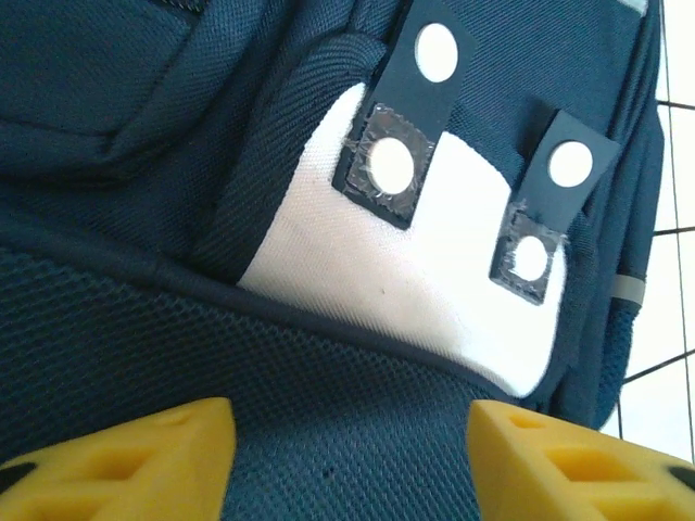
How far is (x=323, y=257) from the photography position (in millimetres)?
107

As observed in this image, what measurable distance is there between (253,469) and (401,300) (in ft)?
0.181

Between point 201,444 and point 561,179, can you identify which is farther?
point 561,179

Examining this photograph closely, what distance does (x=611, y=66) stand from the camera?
0.170 m

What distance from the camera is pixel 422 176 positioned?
0.390 ft

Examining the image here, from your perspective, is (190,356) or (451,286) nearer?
(190,356)

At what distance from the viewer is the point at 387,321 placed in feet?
0.379

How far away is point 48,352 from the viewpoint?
0.075 meters

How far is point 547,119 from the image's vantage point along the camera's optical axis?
5.96 inches

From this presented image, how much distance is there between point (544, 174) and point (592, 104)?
0.050m

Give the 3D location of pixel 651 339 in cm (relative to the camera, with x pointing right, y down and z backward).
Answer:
(22.7, 5.7, -31.6)

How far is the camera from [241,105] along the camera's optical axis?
104 mm

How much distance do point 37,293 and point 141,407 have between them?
0.028m

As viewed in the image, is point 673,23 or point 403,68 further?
point 673,23

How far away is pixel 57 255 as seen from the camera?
7.5 cm

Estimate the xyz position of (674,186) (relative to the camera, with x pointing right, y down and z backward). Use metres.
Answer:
(0.262, -0.061, -0.338)

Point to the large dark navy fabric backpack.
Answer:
(130,141)
